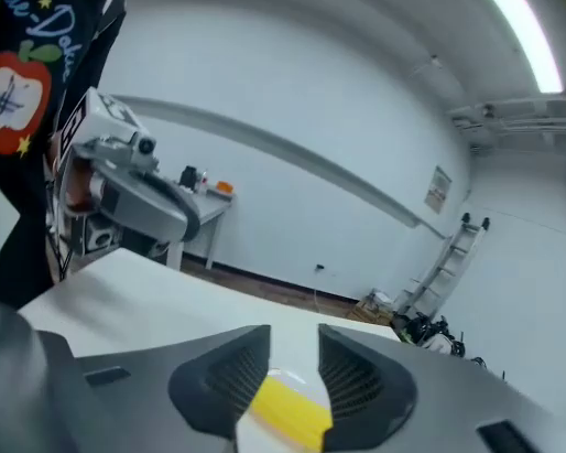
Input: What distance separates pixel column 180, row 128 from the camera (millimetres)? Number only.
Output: 1339
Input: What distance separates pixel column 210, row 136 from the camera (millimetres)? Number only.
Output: 1399
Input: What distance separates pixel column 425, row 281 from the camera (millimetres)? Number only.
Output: 1969
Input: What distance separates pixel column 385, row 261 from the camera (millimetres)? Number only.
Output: 1926
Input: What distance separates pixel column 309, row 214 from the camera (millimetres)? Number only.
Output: 1679
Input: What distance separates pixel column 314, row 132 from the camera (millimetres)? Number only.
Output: 1445
